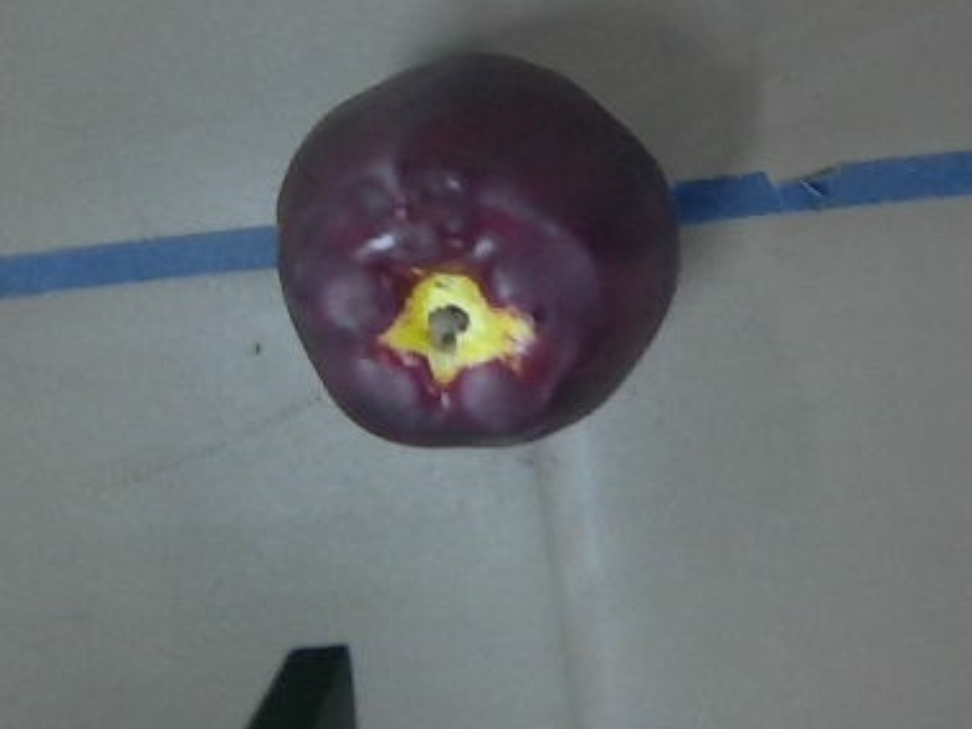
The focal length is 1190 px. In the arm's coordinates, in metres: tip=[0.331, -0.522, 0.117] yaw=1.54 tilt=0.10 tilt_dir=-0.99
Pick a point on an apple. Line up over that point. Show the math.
Apple: at (475, 222)
Going straight down, the gripper lands at: (713, 401)
Error right in the image ≈ -0.038 m
Error up in the image ≈ 0.054 m
Image right, in the arm's axes = (cos(yaw), sin(yaw)) = (cos(1.54), sin(1.54)) = (0.031, 1.000)
Image up, in the arm's axes = (-sin(yaw), cos(yaw)) = (-1.000, 0.031)
Move = error right × image right + error up × image up = -0.038 × (0.031, 1.000) + 0.054 × (-1.000, 0.031) = (-0.055, -0.036) m
Goal = tip + move = (0.331, -0.522) + (-0.055, -0.036) = (0.276, -0.558) m
Length of the move = √((-0.055)² + (-0.036)²) = 0.066 m
Lined up before the move (within 0.02 m)? 0.066 ≥ 0.02, so no
